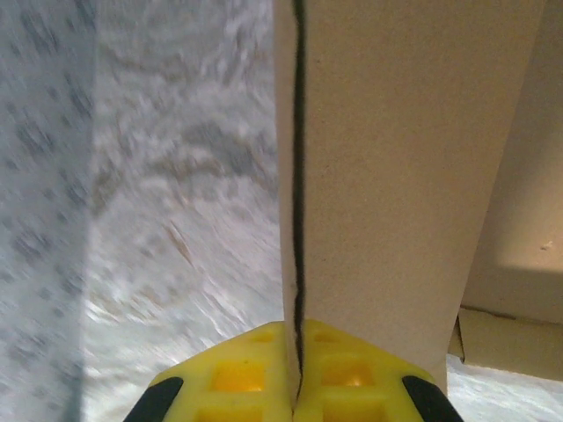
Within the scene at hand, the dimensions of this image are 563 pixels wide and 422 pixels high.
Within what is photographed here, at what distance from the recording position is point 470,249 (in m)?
0.27

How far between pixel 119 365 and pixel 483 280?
1.274ft

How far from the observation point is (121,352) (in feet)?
1.28

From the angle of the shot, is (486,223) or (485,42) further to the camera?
(486,223)

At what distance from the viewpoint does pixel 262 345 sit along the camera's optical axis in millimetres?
76

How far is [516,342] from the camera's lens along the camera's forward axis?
27.1 centimetres

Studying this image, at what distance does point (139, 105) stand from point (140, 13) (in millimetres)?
101

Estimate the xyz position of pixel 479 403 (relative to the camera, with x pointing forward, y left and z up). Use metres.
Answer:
(0.307, -0.175, -0.173)

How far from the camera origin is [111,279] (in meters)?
0.39

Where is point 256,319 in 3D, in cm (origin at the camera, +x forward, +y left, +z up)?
(35.3, 3.0, -11.1)

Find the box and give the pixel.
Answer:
(395, 176)

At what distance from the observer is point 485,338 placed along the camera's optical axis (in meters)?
0.28

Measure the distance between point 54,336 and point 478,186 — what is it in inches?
18.58

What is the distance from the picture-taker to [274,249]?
1.139ft

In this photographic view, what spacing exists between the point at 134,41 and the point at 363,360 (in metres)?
0.42

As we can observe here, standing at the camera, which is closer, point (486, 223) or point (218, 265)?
point (486, 223)

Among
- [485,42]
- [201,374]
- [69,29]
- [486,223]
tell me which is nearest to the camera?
[201,374]

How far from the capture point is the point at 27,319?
37.0 cm
